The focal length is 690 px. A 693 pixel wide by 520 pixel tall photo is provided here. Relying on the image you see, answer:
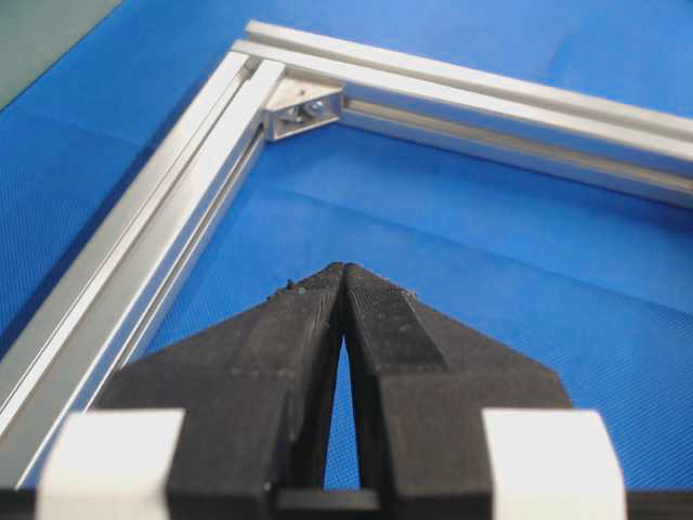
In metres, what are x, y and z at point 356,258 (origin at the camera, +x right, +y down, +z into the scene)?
(0.010, 0.001, 0.292)

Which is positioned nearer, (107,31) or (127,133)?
(127,133)

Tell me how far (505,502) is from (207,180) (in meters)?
0.251

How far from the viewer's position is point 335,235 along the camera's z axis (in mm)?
301

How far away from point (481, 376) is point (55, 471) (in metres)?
0.044

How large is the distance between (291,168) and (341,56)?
0.071 m

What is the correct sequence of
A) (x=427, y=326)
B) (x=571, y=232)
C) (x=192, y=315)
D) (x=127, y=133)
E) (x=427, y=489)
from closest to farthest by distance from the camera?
1. (x=427, y=489)
2. (x=427, y=326)
3. (x=192, y=315)
4. (x=571, y=232)
5. (x=127, y=133)

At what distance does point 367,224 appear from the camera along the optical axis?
0.306 metres

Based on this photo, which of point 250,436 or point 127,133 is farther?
point 127,133

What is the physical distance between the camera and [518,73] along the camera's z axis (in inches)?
15.34

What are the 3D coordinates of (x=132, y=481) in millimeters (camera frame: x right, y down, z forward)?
(-18, 21, 63)

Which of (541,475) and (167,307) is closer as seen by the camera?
(541,475)

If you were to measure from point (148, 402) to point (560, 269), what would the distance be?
24.8 centimetres

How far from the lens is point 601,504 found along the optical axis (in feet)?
0.198

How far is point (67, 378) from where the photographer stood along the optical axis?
235mm

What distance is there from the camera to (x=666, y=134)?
0.996 ft

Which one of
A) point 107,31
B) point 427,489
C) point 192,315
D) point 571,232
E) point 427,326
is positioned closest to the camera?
point 427,489

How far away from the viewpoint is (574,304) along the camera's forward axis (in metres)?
0.279

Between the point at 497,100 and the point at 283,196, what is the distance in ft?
0.359

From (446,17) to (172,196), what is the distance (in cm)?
22.8

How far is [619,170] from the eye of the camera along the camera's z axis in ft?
1.032

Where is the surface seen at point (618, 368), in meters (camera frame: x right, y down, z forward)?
(0.108, 0.043, 0.260)

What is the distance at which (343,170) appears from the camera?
13.00 inches
